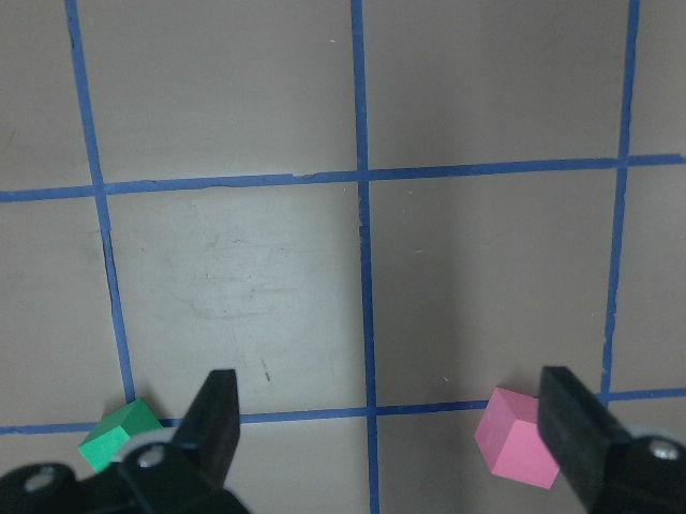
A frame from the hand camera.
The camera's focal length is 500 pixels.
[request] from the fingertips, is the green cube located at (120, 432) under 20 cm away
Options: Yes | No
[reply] No
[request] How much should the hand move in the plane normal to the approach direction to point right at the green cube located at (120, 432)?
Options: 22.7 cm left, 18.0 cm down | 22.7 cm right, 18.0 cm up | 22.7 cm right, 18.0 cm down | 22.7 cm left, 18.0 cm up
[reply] 22.7 cm left, 18.0 cm down
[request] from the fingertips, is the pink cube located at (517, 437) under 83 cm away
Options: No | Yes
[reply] Yes
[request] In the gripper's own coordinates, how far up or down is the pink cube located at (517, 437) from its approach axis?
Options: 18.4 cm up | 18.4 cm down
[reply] 18.4 cm down
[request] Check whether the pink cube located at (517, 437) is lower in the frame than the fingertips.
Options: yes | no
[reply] yes
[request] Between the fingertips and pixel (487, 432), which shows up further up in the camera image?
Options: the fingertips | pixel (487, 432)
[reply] the fingertips
